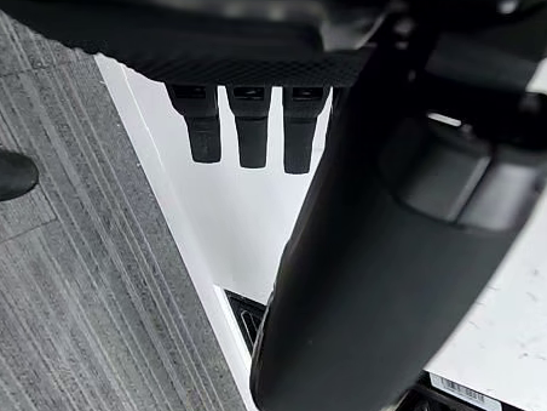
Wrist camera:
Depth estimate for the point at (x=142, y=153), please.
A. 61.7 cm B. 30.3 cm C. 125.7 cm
A
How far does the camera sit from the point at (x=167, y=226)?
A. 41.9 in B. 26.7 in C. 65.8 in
B
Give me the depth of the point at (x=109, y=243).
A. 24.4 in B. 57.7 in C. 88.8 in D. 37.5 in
A
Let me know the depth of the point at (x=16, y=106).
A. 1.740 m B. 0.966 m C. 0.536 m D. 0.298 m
C
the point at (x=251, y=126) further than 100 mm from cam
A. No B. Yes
B
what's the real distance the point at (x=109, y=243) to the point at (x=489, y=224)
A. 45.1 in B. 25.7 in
B
